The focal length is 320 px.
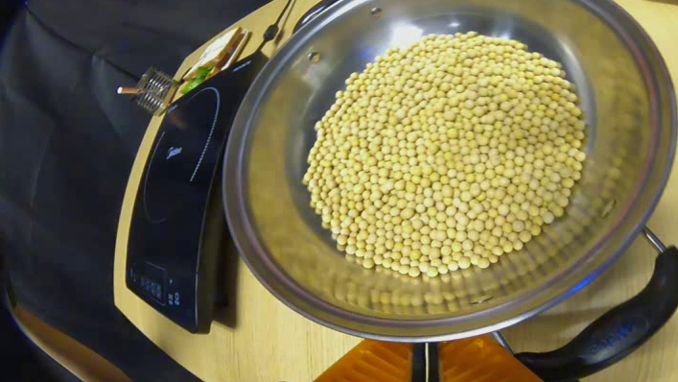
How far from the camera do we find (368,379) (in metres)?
0.084

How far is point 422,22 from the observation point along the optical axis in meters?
0.188

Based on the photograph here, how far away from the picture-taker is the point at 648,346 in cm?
7.6

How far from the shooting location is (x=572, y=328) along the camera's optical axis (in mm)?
114

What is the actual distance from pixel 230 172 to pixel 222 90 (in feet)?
0.633

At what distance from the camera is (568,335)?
0.114 metres

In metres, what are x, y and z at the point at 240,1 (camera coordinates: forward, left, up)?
(0.618, 0.295, 0.526)

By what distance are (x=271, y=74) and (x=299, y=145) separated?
6.6cm

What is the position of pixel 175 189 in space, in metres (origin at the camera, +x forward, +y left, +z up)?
(0.315, 0.188, 0.000)

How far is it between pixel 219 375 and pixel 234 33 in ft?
1.936

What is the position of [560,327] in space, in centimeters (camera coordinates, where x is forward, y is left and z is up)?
(11.9, -11.3, -8.9)

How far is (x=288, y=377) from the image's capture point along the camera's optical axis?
0.706 ft

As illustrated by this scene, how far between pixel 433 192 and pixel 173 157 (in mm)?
331

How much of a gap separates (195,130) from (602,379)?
0.444m

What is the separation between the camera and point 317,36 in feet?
0.681

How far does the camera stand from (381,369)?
0.089 m

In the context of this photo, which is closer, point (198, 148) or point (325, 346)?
point (325, 346)

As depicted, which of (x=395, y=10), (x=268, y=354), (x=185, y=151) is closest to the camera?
(x=395, y=10)

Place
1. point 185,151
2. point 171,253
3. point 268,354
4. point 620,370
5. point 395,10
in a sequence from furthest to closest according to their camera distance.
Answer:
point 185,151, point 171,253, point 268,354, point 395,10, point 620,370

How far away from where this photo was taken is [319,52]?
0.214 metres

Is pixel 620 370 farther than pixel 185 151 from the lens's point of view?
No

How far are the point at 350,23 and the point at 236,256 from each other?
0.256 metres

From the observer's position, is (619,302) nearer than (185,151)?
Yes
